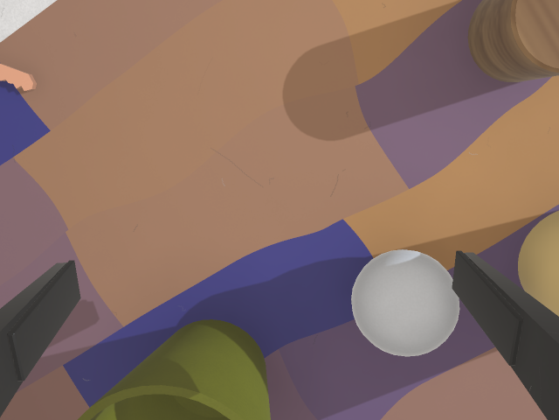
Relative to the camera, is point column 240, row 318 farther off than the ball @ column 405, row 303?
Yes.
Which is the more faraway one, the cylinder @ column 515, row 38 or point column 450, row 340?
Farther: point column 450, row 340
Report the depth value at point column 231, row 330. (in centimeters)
Point column 231, row 330 sits about 22.3cm away.
